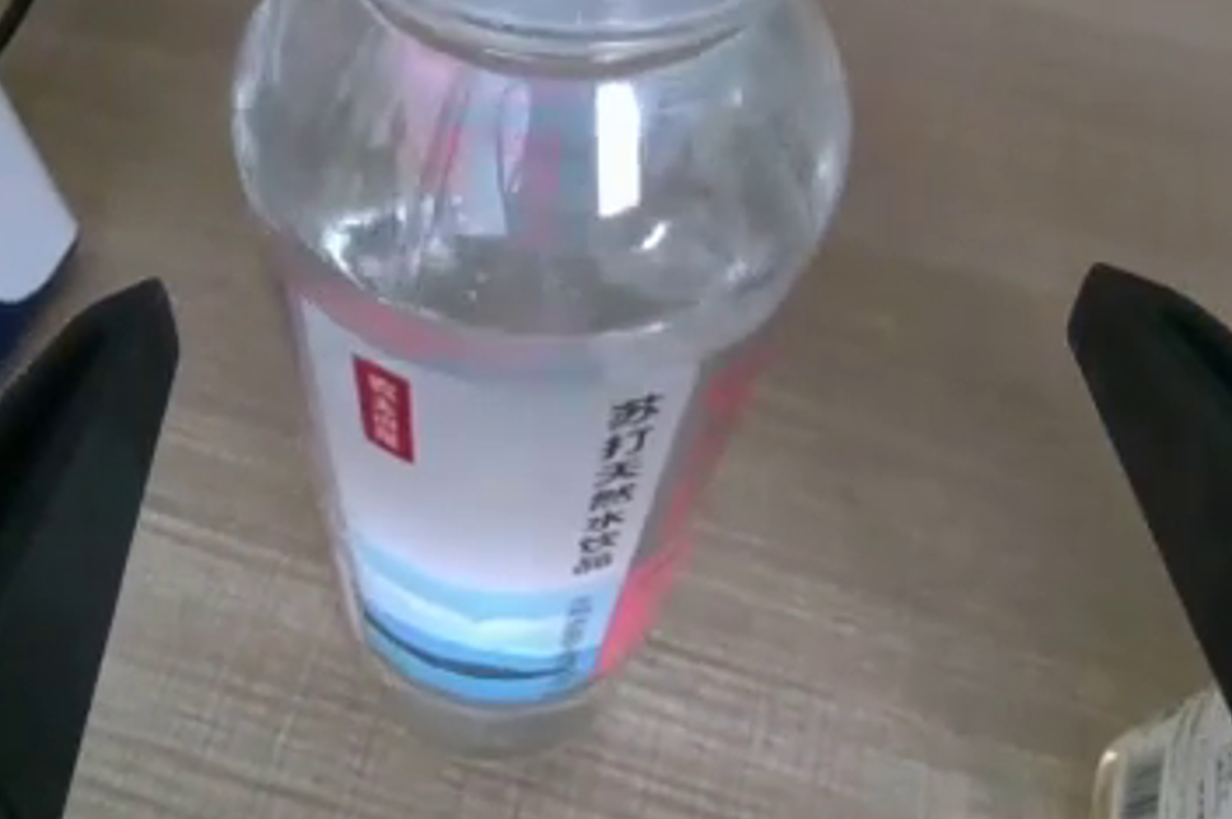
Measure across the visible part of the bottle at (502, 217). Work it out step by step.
Physical size ~ 4.8 cm
Opposite edges: (248, 199), (820, 241)
Size in pixels = sqrt((820 - 248)**2 + (241 - 199)**2) = 574 px
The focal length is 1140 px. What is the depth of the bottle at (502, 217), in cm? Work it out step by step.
Depth = focal length * physical size / size in pixels = 1140 * 4.8 / 574 = 9.5 cm
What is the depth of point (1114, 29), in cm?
33.5
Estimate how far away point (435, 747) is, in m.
0.22
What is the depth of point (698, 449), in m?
0.11
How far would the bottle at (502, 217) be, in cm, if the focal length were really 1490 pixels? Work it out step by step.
Depth = focal length * physical size / size in pixels = 1490 * 4.8 / 574 = 12.5 cm
